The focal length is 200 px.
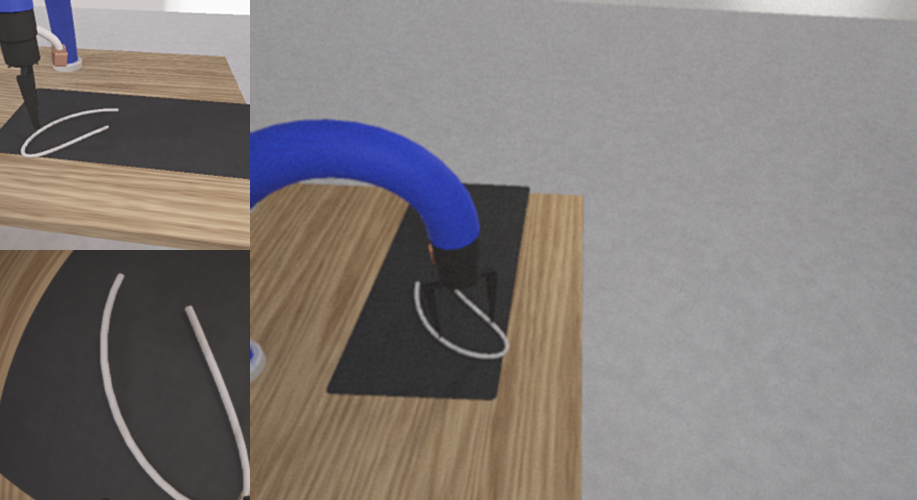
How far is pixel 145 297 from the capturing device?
6.64 inches

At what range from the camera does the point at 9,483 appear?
0.182m

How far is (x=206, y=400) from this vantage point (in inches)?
5.58

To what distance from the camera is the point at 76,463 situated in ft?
0.530

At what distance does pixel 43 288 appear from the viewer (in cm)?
20.4

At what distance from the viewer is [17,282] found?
0.221 meters

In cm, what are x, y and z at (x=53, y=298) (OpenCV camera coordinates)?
(-7.7, -8.4, 19.5)

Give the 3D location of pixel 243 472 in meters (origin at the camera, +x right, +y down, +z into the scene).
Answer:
(0.093, 0.074, 0.121)

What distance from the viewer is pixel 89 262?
19.3 cm

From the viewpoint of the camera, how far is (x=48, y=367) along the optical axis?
0.182 meters

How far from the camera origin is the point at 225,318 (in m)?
0.149
